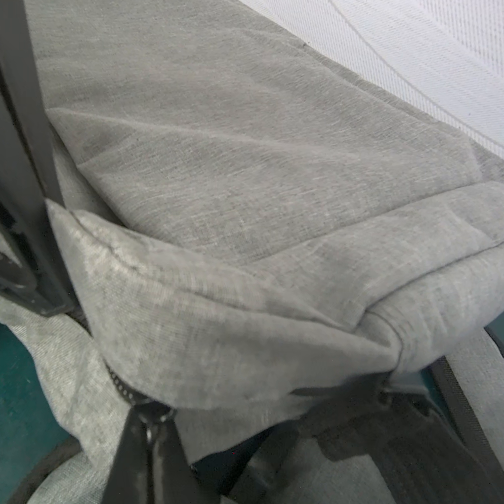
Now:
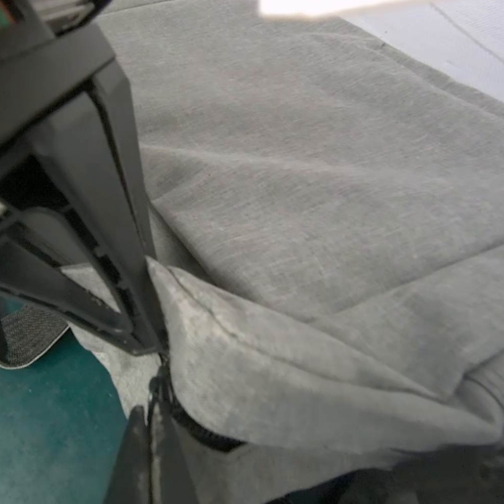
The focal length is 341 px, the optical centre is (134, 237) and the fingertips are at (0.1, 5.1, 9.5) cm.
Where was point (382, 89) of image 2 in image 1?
[303, 80]
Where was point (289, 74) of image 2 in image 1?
[220, 61]
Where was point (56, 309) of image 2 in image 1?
out of view
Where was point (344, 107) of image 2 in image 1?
[269, 93]
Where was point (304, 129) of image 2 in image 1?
[233, 108]
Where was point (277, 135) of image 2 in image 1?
[207, 112]
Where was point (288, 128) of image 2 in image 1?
[217, 106]
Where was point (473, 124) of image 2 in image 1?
[378, 113]
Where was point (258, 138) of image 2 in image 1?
[189, 113]
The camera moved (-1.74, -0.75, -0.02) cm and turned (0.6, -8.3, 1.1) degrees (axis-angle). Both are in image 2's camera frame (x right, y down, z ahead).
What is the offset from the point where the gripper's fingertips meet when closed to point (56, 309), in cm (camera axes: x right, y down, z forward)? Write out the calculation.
In image 1: out of view, so can't triangulate
Depth by eye ≈ 10.4 cm
Right of the camera = (x - centre x) * depth / focal length = (56 - 134) * 10.4 / 341 = -2.4 cm
Down from the camera = (y - centre y) * depth / focal length = (309 - 237) * 10.4 / 341 = 2.2 cm
Offset = (right, down, depth) - fingertips = (-2.4, 2.2, 10.4) - (0.1, 5.1, 9.5) = (-2.5, -2.9, 0.9) cm
Would the fingertips close on that exact spot? no
